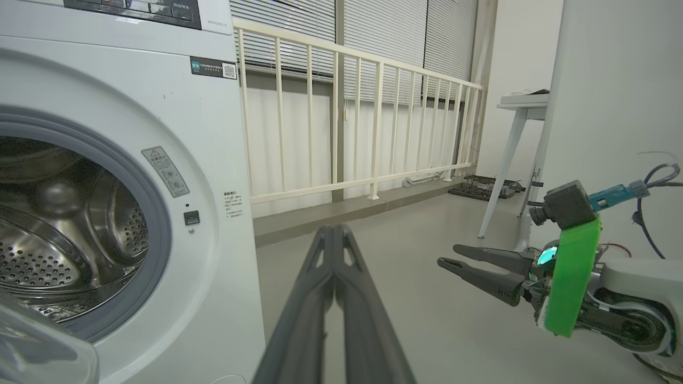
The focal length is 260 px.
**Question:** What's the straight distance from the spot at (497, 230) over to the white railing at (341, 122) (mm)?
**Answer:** approximately 1125 millimetres

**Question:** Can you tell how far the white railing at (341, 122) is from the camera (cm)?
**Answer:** approximately 156.3 centimetres

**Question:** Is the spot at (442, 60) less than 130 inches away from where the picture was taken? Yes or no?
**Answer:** yes

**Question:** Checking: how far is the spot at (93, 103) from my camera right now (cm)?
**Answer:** approximately 30.8 centimetres

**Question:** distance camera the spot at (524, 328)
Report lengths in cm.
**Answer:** approximately 78.2 centimetres

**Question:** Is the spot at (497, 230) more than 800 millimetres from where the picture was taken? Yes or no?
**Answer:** yes

